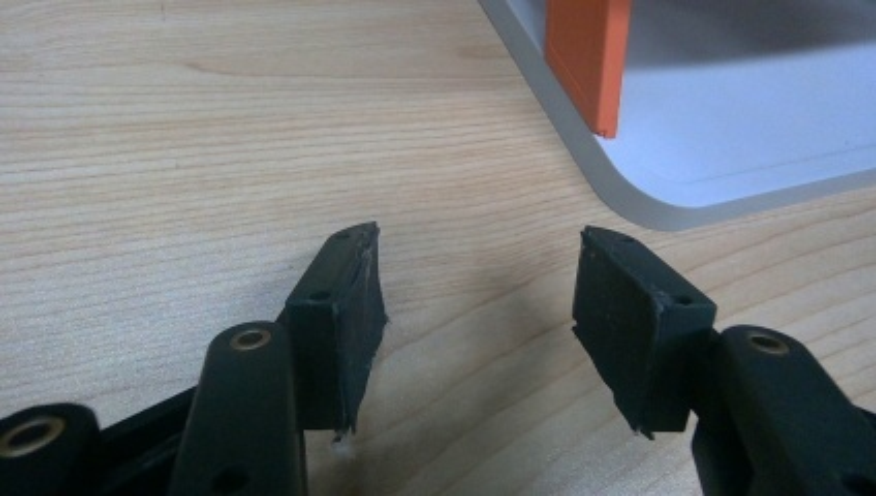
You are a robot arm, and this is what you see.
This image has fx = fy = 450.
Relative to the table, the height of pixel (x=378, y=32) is 0 mm.
